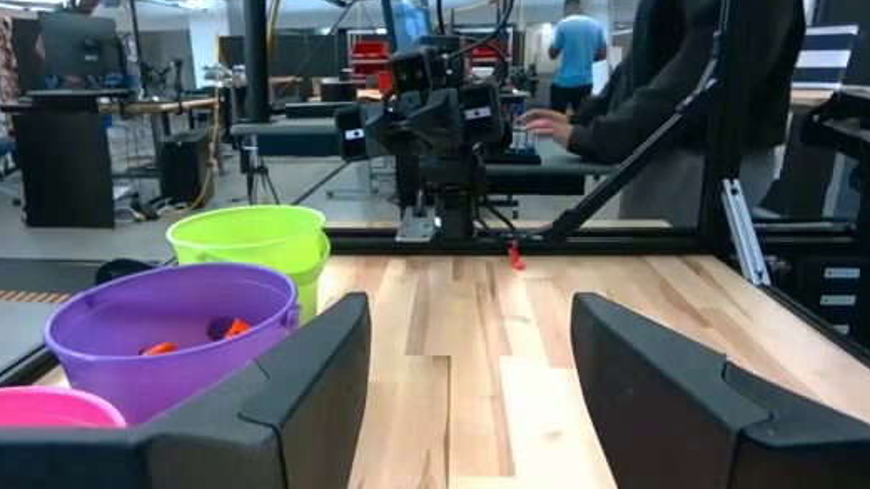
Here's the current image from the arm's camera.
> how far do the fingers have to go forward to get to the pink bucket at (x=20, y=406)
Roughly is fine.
11 cm
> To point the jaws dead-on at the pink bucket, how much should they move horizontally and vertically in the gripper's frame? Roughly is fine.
20 cm left, then 11 cm down
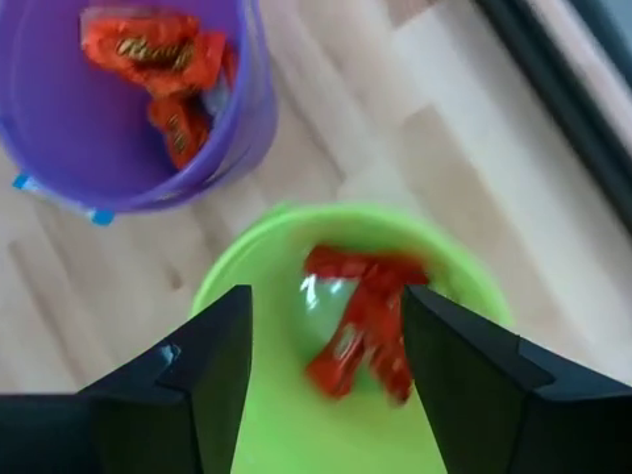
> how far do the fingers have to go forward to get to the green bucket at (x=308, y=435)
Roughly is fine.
9 cm
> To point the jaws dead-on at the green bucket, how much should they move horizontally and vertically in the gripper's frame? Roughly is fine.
0 cm left, then 14 cm down
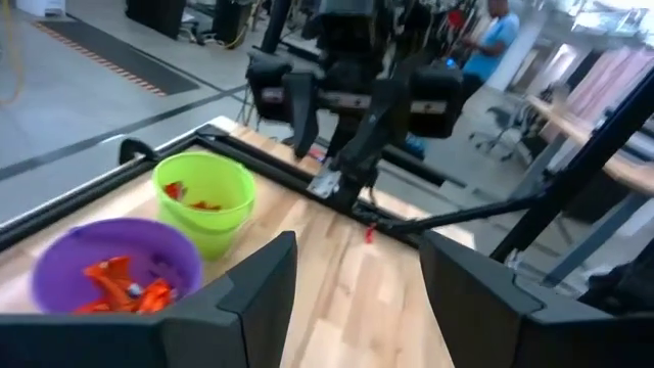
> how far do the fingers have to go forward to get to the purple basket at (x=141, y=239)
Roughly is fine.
26 cm
